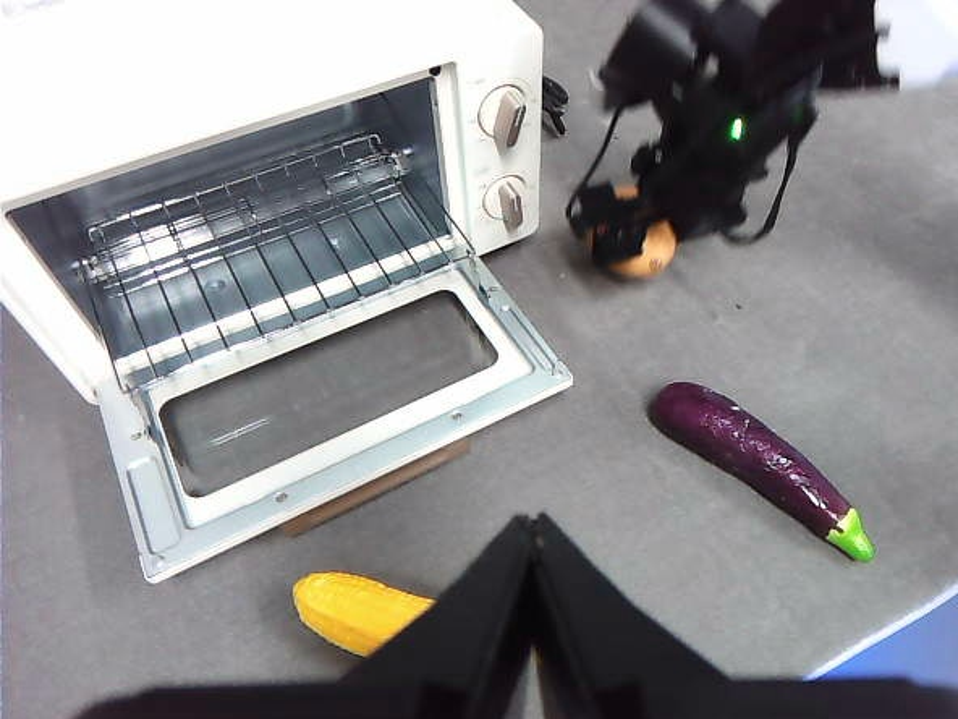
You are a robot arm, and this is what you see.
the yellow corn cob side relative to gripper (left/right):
left
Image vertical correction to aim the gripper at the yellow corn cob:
down
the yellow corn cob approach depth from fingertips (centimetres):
24.7
